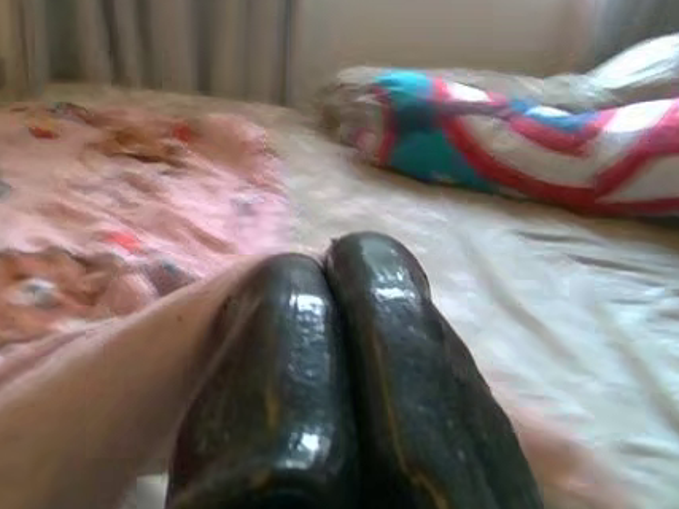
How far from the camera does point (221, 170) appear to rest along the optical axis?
115.3cm

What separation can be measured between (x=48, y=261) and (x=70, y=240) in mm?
62

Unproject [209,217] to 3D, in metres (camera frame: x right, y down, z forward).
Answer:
(-0.205, -0.057, 0.969)

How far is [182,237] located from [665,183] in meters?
0.855

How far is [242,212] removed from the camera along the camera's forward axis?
1.006 metres

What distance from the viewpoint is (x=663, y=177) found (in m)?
1.172

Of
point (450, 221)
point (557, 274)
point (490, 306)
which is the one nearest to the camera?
point (490, 306)

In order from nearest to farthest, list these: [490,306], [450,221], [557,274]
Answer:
[490,306]
[557,274]
[450,221]

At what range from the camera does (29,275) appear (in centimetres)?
73.4

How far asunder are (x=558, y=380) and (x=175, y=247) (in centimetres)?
52.5

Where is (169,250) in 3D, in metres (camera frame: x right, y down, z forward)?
(-0.237, -0.005, 0.859)

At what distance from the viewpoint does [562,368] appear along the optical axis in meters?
0.800

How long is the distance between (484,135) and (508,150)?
53mm

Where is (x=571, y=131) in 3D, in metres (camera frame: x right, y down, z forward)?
(0.432, -0.230, 1.237)

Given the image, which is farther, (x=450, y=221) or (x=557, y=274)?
(x=450, y=221)

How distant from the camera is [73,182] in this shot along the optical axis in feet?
3.277

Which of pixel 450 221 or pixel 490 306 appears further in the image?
pixel 450 221

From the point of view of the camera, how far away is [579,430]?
693 mm

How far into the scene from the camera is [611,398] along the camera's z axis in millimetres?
753

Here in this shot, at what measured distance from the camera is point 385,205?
3.832 ft

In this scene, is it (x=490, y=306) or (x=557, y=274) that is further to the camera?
(x=557, y=274)

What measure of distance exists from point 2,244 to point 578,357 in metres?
0.757

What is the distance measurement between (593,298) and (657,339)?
10.7cm
